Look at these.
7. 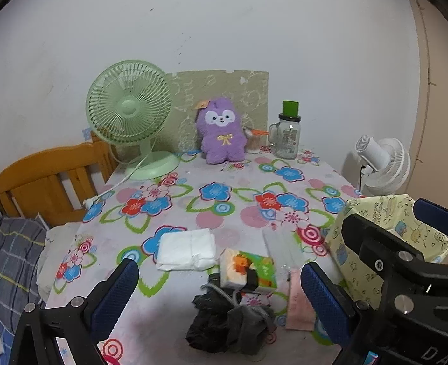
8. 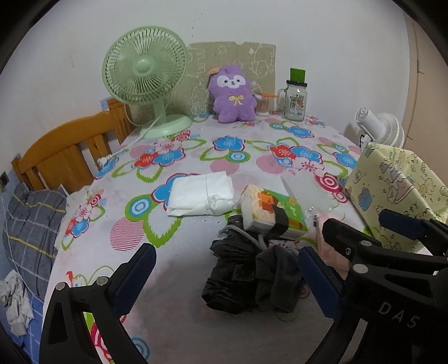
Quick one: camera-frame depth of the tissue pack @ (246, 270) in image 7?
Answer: 0.221 m
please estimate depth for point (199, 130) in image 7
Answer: 0.597 m
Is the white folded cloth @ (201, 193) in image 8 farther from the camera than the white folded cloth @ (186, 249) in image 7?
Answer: no
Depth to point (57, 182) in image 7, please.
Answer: 0.601 m
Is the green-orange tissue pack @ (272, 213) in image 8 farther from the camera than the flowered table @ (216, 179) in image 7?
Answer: no
